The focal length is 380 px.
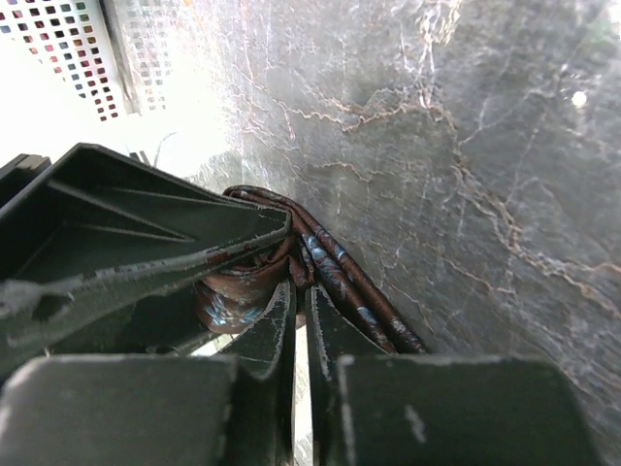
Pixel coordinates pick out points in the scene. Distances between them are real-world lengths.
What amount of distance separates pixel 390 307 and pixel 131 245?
0.085 m

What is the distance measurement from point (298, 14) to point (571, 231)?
0.296 feet

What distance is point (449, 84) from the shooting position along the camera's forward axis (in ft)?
0.241

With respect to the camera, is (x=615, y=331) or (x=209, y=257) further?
(x=209, y=257)

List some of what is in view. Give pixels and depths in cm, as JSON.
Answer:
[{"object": "roll", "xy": [228, 296], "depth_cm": 13.7}]

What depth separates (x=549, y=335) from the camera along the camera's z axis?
7.3cm

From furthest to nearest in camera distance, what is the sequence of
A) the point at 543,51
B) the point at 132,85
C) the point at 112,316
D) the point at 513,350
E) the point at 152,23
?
the point at 132,85 > the point at 152,23 > the point at 112,316 > the point at 513,350 > the point at 543,51

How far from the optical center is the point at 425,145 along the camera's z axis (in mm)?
84

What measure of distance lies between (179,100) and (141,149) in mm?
281

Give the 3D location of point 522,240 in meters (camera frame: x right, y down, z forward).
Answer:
(0.040, 0.001, 0.071)

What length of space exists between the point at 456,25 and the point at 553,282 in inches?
1.97

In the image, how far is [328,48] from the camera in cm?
10.1

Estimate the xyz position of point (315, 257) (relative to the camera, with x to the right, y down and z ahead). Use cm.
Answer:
(0.3, 0.8, 13.3)

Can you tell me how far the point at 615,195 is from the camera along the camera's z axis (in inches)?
2.19

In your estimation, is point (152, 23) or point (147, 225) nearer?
point (147, 225)

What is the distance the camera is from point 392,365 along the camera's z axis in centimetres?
3.9

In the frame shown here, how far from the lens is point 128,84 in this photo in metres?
0.421

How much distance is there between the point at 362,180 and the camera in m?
0.108
